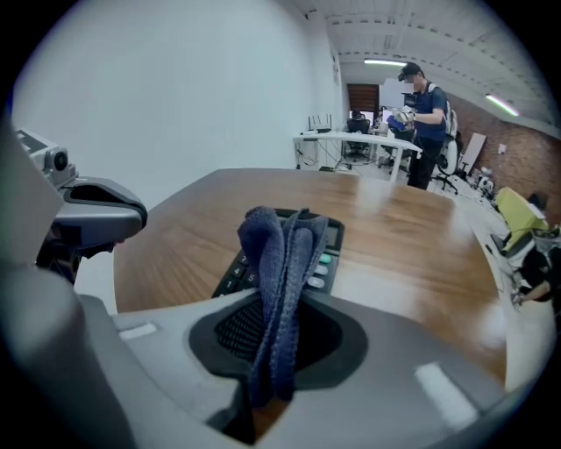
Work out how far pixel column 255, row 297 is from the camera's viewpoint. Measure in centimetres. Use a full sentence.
From the lens, pixel column 255, row 297 is about 8.4 centimetres away.
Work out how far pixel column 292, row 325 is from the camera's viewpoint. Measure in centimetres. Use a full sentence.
From the lens, pixel column 292, row 325 is about 7.9 centimetres away.
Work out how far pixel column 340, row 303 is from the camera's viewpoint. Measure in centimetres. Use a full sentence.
From the lens, pixel column 340, row 303 is about 7.0 centimetres away.
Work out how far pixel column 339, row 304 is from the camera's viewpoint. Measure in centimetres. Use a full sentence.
From the lens, pixel column 339, row 304 is about 6.9 centimetres away.
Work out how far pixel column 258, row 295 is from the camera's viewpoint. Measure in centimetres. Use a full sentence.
From the lens, pixel column 258, row 295 is about 8.8 centimetres away.
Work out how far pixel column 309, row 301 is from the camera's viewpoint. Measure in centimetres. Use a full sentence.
From the lens, pixel column 309, row 301 is about 8.0 centimetres away.
